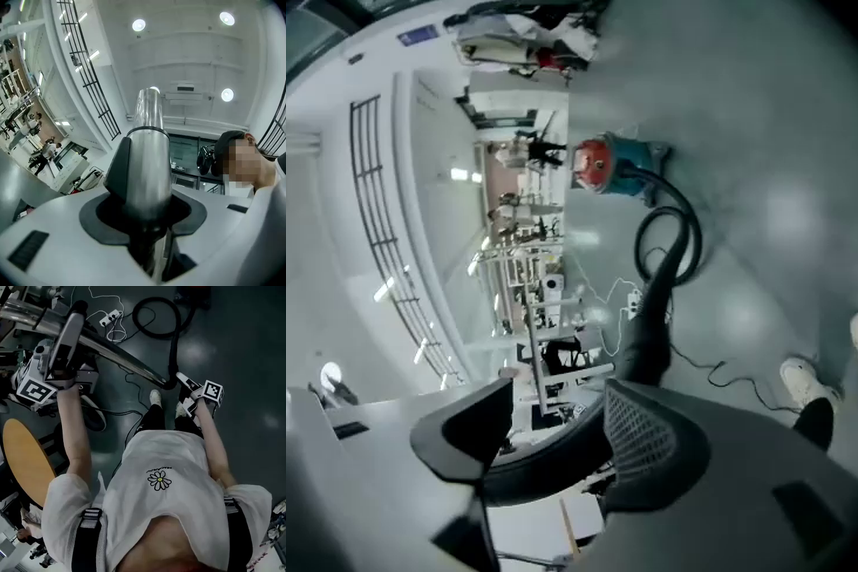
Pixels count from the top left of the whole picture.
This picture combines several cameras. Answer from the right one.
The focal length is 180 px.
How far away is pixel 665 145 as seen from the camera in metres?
0.752

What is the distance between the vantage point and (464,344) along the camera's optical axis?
3.786 metres

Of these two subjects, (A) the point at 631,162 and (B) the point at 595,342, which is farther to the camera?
(B) the point at 595,342

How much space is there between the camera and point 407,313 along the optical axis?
310.6 cm

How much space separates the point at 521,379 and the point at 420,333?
10.842ft

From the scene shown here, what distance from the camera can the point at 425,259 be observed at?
2.579 metres

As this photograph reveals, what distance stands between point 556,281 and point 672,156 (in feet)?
9.160

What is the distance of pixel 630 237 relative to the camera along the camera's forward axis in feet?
4.216

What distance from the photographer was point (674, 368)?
943 mm

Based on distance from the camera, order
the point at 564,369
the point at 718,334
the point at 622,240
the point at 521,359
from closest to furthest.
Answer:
the point at 718,334, the point at 622,240, the point at 521,359, the point at 564,369

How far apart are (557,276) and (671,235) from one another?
257.8 centimetres

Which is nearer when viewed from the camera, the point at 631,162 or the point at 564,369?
the point at 631,162

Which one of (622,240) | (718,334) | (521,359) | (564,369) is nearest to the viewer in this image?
(718,334)

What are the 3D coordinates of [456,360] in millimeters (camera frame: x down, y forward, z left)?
(1922, 3789, 2967)

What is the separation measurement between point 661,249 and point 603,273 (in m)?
0.830

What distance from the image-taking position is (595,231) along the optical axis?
187.7 cm

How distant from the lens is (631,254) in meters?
1.296

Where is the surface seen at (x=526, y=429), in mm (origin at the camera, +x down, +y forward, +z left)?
(1959, 1935, 598)

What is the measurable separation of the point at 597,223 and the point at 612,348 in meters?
1.299

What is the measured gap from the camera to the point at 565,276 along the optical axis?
341.4cm

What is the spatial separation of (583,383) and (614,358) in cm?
134.9

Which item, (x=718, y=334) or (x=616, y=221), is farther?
(x=616, y=221)

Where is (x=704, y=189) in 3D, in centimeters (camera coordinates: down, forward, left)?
(-45.2, 67.9, -61.9)
